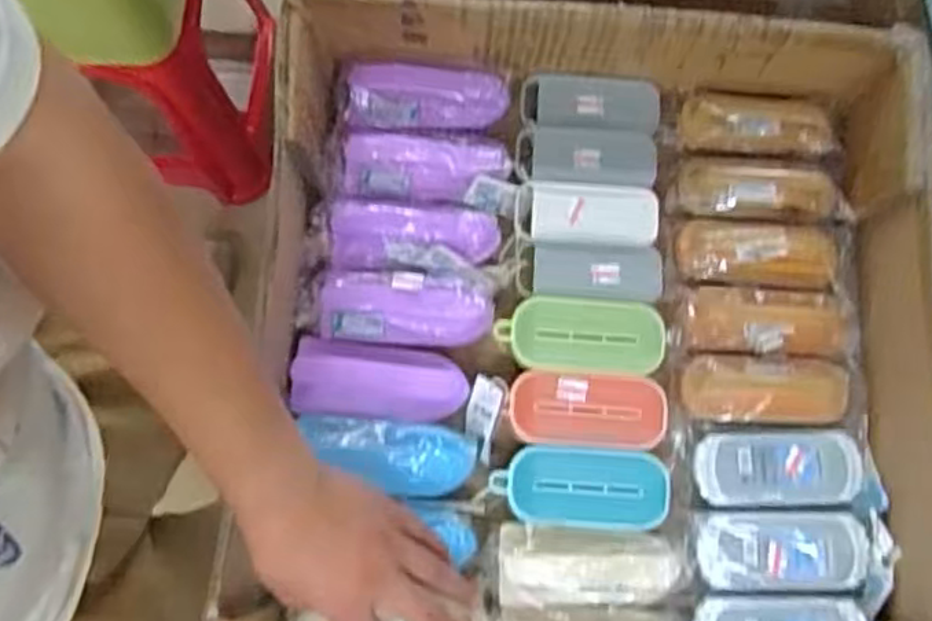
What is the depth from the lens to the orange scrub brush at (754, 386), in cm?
66.8
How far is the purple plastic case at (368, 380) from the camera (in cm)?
65.0
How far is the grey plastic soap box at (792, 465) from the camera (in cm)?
65.6
